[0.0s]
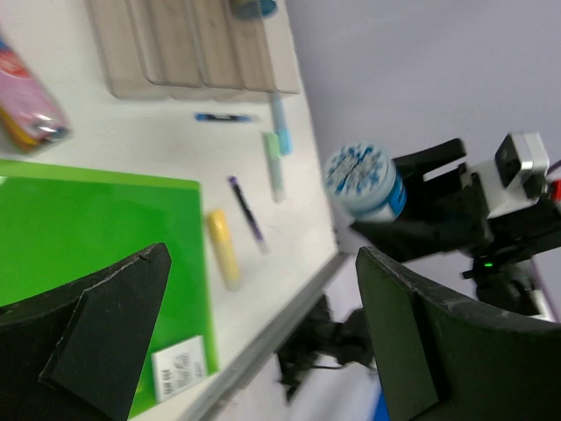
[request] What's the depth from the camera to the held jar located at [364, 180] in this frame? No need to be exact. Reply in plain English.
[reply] About 29cm from the camera.
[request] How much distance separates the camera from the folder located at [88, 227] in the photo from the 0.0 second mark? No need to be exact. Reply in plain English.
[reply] 33cm from the camera.
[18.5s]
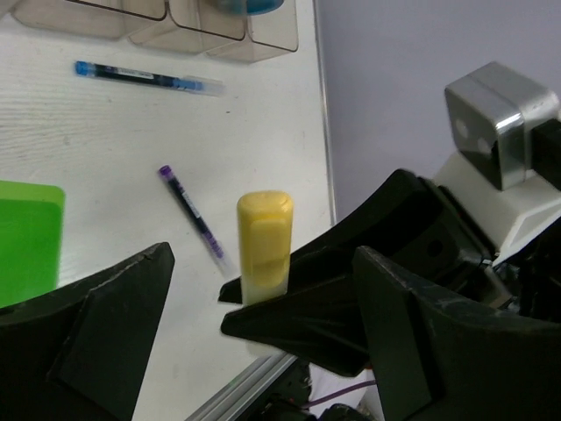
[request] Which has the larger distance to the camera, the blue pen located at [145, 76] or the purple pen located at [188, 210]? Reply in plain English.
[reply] The purple pen.
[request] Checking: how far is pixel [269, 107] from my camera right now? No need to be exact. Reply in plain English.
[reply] It's roughly 42cm from the lens.
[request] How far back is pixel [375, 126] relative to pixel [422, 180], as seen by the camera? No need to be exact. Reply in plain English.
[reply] Roughly 36cm.
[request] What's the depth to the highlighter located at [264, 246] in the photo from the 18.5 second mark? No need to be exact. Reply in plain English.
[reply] Estimated at 15cm.
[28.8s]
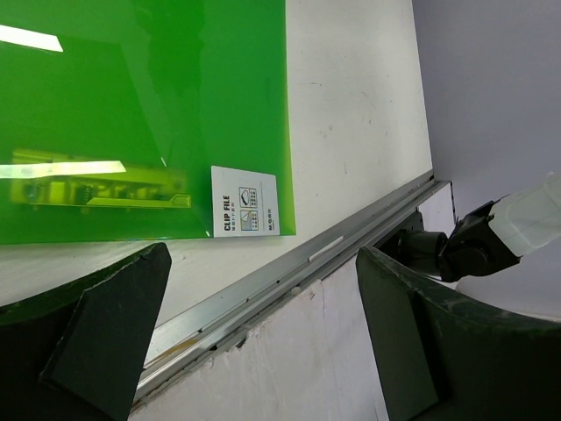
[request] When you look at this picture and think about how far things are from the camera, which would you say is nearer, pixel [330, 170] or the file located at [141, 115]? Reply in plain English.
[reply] The file located at [141, 115] is closest.
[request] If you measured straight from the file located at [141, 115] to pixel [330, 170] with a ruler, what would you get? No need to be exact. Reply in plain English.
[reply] It comes to 22cm.
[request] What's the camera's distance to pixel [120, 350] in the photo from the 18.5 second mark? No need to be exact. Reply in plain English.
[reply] Approximately 10cm.
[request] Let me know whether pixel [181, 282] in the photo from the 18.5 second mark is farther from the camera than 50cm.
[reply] No.
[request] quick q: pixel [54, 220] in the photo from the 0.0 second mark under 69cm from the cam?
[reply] Yes.
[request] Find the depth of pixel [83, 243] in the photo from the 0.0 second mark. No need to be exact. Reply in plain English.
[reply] Around 32cm.
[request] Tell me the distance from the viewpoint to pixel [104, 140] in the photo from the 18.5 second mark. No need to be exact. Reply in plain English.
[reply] Maybe 27cm.
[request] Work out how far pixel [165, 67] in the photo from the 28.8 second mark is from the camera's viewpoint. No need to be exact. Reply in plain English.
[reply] It's 23cm away.
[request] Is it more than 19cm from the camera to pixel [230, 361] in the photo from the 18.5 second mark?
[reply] Yes.
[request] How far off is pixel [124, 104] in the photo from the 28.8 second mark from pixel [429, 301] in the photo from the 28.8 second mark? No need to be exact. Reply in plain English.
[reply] About 20cm apart.
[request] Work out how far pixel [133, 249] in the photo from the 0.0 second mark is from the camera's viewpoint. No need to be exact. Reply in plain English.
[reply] Roughly 37cm from the viewpoint.
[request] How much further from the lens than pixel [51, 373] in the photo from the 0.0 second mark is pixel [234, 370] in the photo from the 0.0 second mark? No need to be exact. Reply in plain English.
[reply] by 42cm
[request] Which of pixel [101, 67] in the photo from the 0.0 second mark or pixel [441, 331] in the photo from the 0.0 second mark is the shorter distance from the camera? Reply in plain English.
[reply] Pixel [441, 331] in the photo from the 0.0 second mark is closer.
